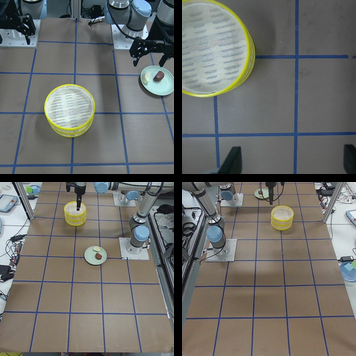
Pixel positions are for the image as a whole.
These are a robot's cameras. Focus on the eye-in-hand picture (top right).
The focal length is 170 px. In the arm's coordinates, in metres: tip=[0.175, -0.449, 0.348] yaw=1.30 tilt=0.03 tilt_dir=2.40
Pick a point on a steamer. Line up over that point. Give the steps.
Steamer: pixel (246, 40)
Where the gripper would land: (281, 98)
Error right in the picture ≈ -0.077 m
Error up in the picture ≈ 0.148 m
Picture right, in the arm's axes = (cos(yaw), sin(yaw)) = (cos(1.30), sin(1.30)) = (0.267, 0.964)
Picture up, in the arm's axes = (-sin(yaw), cos(yaw)) = (-0.964, 0.267)
Move = error right · picture right + error up · picture up = -0.077 · (0.267, 0.964) + 0.148 · (-0.964, 0.267) = (-0.163, -0.035) m
New position = tip + move = (0.175, -0.449) + (-0.163, -0.035) = (0.012, -0.484) m
Distance to move = √((-0.163)² + (-0.035)²) = 0.167 m
Already lined up (within 0.02 m)? 0.167 ≥ 0.02, so no
